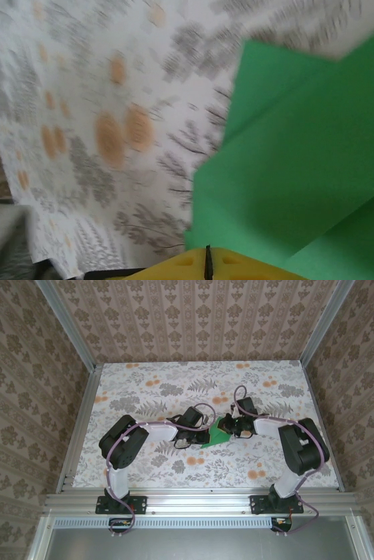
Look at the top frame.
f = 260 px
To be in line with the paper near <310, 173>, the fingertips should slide 3 centimeters right.
